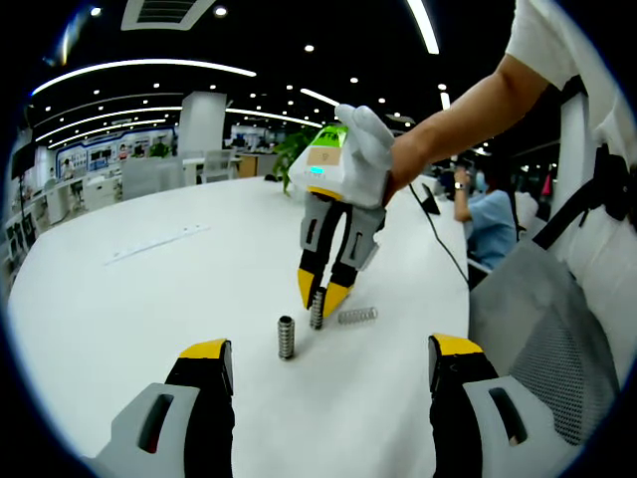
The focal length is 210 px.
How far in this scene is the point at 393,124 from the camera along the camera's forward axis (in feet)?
17.044

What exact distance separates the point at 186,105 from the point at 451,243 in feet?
20.339

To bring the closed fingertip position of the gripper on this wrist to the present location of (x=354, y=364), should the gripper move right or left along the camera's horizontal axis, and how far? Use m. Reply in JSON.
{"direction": "right", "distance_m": 0.027}

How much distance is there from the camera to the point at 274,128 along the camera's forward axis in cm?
562.8

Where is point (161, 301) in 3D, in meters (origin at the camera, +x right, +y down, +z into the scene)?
(-0.237, 0.083, 0.227)

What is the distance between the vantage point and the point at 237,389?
0.500 feet

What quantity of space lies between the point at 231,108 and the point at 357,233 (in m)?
6.534

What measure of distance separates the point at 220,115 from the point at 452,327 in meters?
6.130

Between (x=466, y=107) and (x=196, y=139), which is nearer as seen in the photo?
(x=466, y=107)

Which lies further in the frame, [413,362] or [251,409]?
[413,362]

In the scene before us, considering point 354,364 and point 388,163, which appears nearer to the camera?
point 388,163

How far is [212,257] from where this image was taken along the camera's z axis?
35.6 centimetres

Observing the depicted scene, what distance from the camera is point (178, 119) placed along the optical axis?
164.50 inches

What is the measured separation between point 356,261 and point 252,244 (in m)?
0.288

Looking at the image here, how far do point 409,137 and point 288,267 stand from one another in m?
0.278

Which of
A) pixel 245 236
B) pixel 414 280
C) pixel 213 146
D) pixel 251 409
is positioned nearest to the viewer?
pixel 251 409

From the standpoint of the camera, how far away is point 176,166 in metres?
1.085

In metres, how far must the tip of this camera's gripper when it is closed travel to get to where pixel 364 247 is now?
0.106

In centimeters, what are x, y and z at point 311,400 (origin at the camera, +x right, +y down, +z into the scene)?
(-1.4, 14.7, 15.7)

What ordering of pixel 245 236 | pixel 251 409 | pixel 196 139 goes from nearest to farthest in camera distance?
pixel 251 409 < pixel 245 236 < pixel 196 139

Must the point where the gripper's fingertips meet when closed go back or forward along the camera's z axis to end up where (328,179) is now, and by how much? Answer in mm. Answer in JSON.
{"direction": "forward", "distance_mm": 24}

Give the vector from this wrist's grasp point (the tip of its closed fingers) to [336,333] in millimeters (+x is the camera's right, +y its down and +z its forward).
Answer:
(9, 52, 128)

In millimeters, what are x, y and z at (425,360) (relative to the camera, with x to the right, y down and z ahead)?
(120, 143, 207)

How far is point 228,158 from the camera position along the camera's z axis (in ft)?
8.751

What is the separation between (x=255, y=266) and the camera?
35.4cm

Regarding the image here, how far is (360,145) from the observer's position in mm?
130

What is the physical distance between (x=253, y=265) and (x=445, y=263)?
430 mm
